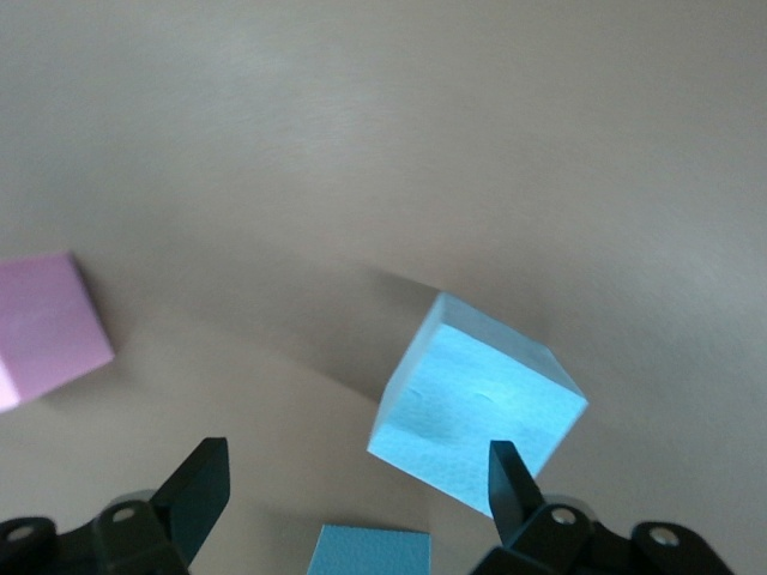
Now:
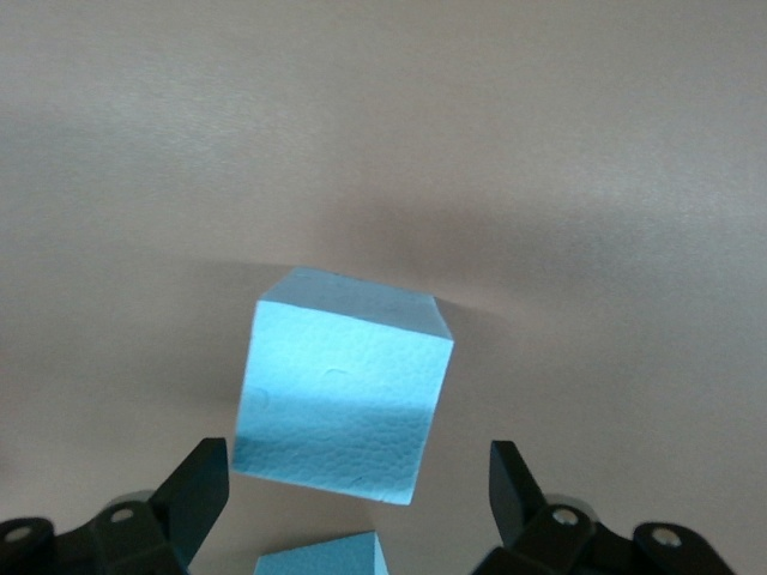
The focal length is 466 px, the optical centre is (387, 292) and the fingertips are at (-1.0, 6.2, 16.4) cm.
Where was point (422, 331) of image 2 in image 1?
[562, 384]
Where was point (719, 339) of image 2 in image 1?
out of view
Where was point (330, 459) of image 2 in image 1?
[452, 465]
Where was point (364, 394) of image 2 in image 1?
[500, 422]
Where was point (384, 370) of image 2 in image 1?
[523, 408]
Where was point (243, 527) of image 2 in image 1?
[318, 496]
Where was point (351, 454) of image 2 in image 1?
[472, 467]
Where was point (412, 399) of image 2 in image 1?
[538, 438]
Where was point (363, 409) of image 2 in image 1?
[495, 433]
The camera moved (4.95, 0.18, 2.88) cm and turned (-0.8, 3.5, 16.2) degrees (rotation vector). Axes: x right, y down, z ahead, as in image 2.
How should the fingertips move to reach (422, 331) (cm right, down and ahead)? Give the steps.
Same point in image 1: (562, 384)
Lens distortion: small
With the camera's turn undone = (562, 384) rotated by (0.8, -3.5, -16.2) degrees = (547, 328)
Disparity in x = 547 − 422 = 125 px
Pixels from centre = 547 − 387 = 160 px
Depth = (focal length × move right − pixels from centre × move ahead) ÷ disparity = (466 × 4.95 − 160 × 2.88) ÷ 125 = (2306.7 − 460.8) ÷ 125 = 1845.9 ÷ 125 = 14.8 cm
Right of the camera = (x − centre x) × depth ÷ focal length = (422 − 387) × 14.8 ÷ 466 = 1.1 cm
Down from the camera = (y − centre y) × depth ÷ focal length = (331 − 292) × 14.8 ÷ 466 = 1.2 cm
From the fingertips = (right, down, depth) − fingertips = (1.1, 1.2, 14.8) − (-1.0, 6.2, 16.4) = (2.1, -5.0, -1.6) cm
If I closed now, would that point be between the fingertips? no
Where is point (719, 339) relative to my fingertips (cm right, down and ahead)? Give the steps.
Same point in image 1: out of view, so can't triangulate
Estimated depth ≈ 20.5 cm
Right of the camera ≈ 14.8 cm
Down from the camera ≈ 2.1 cm
From the fingertips = (right, down, depth) − fingertips = (14.8, 2.1, 20.5) − (-1.0, 6.2, 16.4) = (15.8, -4.1, 4.1) cm
If I closed now, would that point be between the fingertips? no
